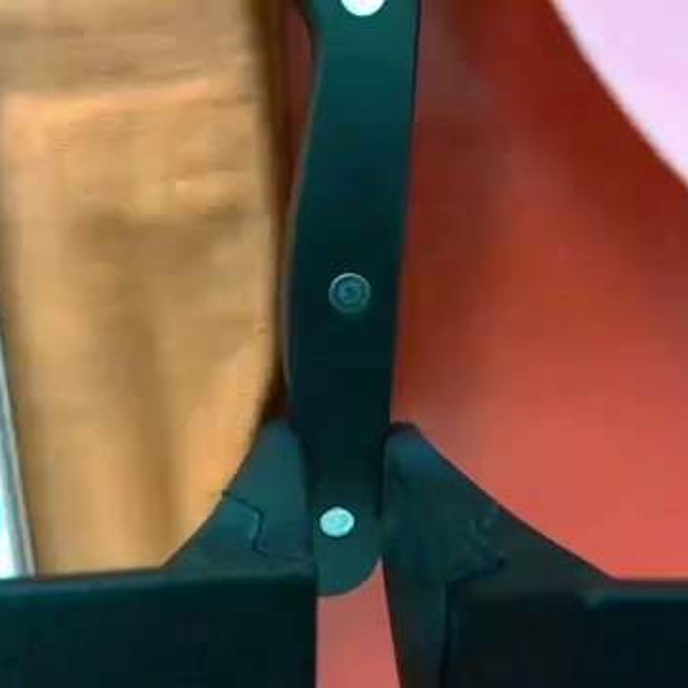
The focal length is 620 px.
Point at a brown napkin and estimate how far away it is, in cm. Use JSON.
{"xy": [117, 104], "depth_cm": 9.7}
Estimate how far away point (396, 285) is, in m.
0.092
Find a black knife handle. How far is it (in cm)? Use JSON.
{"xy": [350, 192], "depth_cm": 8.8}
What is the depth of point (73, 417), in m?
0.112
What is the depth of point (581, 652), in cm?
4.4
